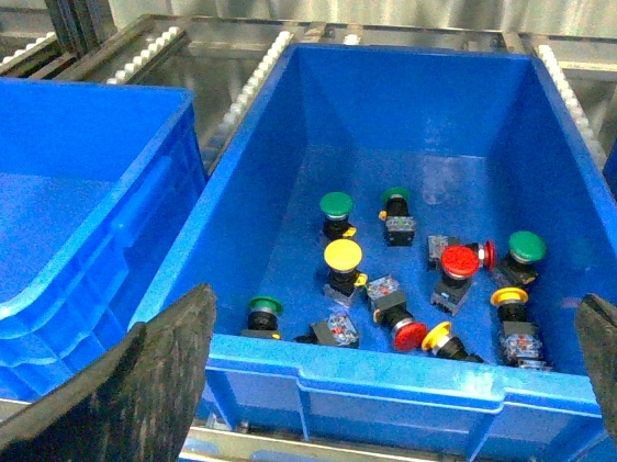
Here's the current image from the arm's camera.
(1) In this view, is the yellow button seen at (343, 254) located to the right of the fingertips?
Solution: No.
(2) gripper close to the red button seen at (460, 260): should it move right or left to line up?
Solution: Right.
